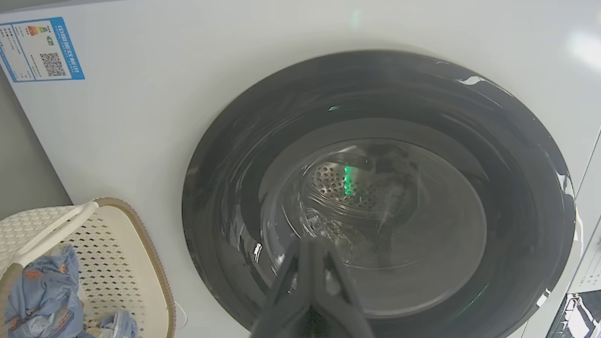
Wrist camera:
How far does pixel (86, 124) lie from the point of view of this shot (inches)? About 17.8 inches
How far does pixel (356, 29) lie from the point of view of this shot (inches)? About 13.5 inches
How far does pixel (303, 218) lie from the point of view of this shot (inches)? About 20.6 inches
